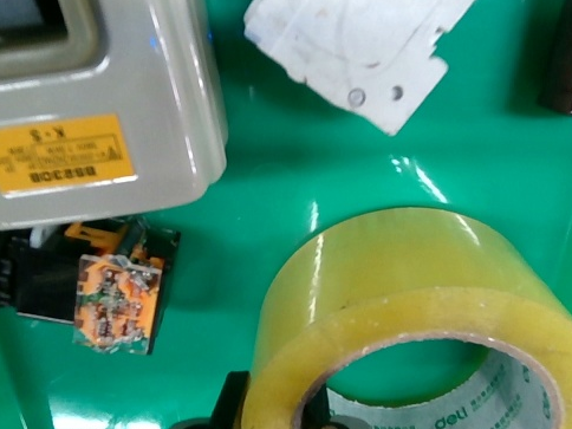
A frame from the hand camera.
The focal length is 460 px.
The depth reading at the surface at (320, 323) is 11.9 cm.
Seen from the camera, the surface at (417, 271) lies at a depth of 12.2 cm.
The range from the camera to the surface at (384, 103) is 10.8 cm.
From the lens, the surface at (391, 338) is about 12.0 cm away.
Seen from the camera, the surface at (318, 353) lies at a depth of 12.2 cm.
